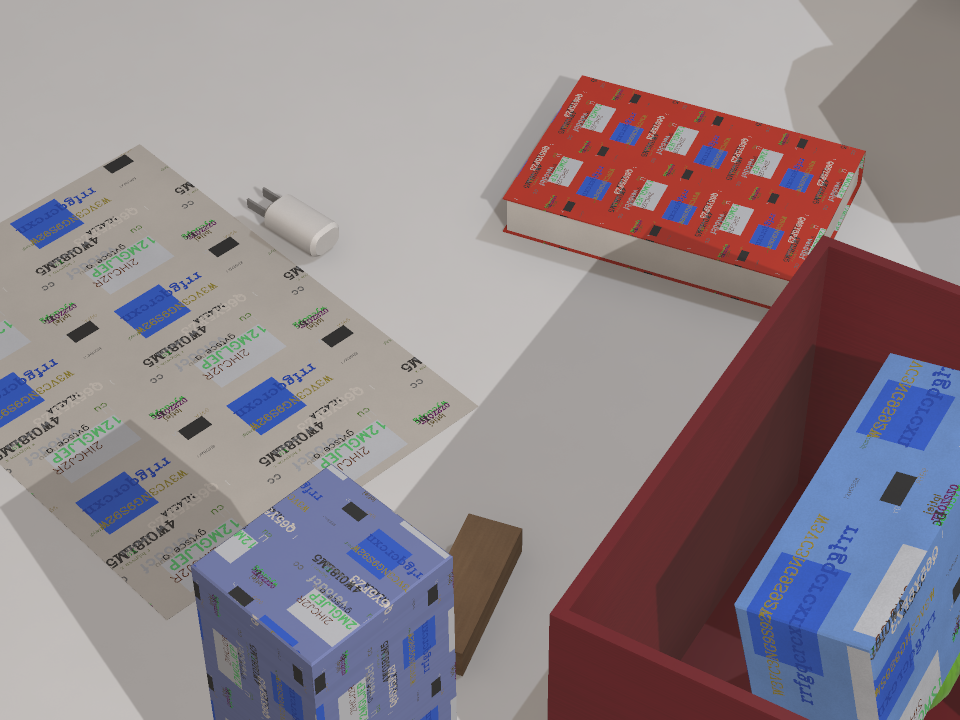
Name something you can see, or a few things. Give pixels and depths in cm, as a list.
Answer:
- block [480,578]: 116.3 cm
- plug [297,223]: 134.5 cm

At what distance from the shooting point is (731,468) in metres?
1.098

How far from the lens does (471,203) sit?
1.382 metres

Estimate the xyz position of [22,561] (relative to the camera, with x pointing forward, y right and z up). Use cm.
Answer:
(119.6, -23.1, -10.2)

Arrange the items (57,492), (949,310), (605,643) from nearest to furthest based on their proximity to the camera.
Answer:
(605,643) → (949,310) → (57,492)

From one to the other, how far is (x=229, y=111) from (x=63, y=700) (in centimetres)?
44.1

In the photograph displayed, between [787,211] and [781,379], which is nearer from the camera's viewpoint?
[781,379]

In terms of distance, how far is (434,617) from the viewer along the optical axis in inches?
37.29

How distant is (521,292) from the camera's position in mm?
1329

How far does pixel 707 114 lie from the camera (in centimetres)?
139.6

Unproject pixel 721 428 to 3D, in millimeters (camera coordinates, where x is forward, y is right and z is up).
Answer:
(1057, 108, -31)

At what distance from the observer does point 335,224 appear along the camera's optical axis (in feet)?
4.420

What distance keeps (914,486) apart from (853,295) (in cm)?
14.1

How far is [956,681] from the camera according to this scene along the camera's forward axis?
1136mm

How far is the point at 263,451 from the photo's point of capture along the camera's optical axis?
1.247 metres

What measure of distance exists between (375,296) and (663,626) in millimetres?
316

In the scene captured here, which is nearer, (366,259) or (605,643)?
(605,643)

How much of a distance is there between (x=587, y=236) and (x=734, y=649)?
0.954 feet
